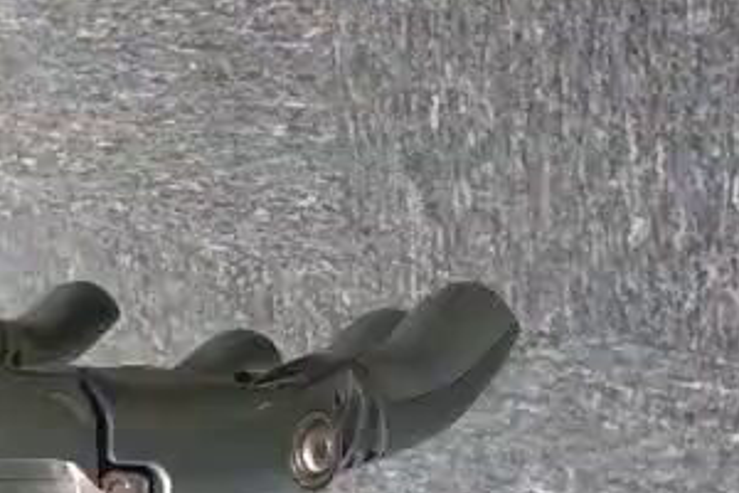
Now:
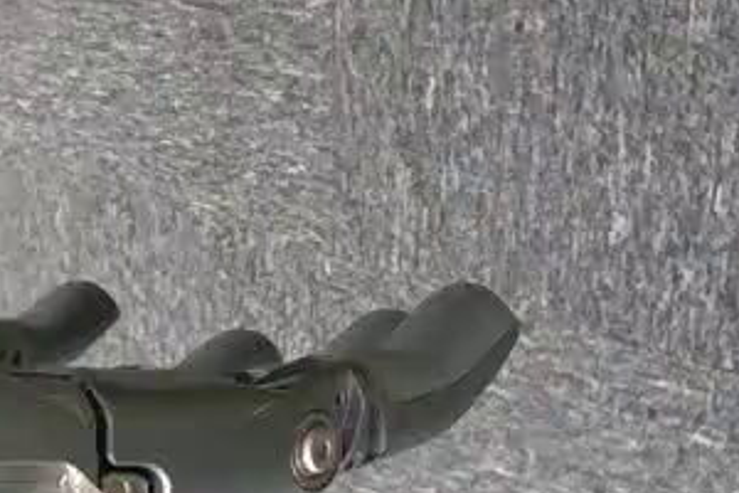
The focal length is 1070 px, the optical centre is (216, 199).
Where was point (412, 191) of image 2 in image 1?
[425, 212]
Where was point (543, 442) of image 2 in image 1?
[581, 457]
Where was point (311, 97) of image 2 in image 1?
[315, 127]
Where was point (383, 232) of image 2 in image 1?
[399, 258]
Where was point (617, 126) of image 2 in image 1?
[625, 127]
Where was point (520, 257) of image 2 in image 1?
[540, 269]
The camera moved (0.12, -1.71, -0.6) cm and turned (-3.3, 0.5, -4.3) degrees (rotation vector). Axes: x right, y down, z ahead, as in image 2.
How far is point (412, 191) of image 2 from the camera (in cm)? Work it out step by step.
Match in image 1: (425, 212)
Lens distortion: small
Without the rotation = (425, 212) rotated by (3.3, -0.5, 4.3) degrees = (416, 166)
Shift in y = 166 - 191 = -25 px
Pixels from centre = 166 - 199 = -33 px
Depth = (focal length * move down - pixels from centre * move ahead) / shift = (1070 * (-1.71) - (-33) * (-0.6)) / (-25) = (-1829.7 - 19.8) / (-25) = -1849.5 / (-25) = 74.0 cm
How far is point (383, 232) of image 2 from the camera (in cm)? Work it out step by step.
Match in image 1: (399, 258)
Lens distortion: small
Without the rotation = (399, 258) rotated by (3.3, -0.5, 4.3) degrees = (386, 209)
Shift in y = 209 - 232 = -23 px
Pixels from centre = 209 - 199 = 10 px
Depth = (focal length * move down - pixels from centre * move ahead) / shift = (1070 * (-1.71) - 10 * (-0.6)) / (-23) = (-1829.7 - (-6)) / (-23) = -1823.7 / (-23) = 79.3 cm
